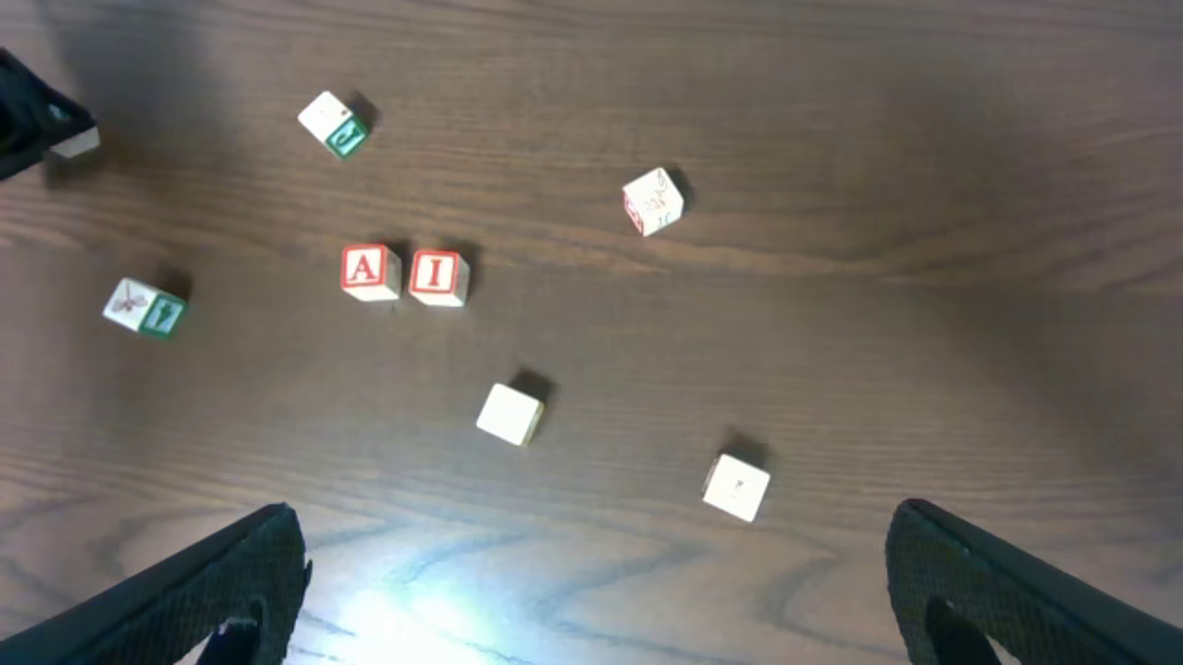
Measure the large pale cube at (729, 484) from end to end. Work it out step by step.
Physical size ~ 3.3 cm
Edge pixels: (708, 475), (760, 498)
Size in the image = sqrt((760 - 708)**2 + (498 - 475)**2) = 57 px
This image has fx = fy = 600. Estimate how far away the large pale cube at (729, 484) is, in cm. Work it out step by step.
Distance from the camera = focal length * physical size / size in the image = 600 * 3.3 / 57 = 34.7 cm
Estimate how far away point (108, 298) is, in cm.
44.8
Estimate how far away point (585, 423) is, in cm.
40.1
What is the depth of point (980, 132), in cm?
42.4
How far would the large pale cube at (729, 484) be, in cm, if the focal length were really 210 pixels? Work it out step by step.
Distance from the camera = focal length * physical size / size in the image = 210 * 3.3 / 57 = 12.2 cm
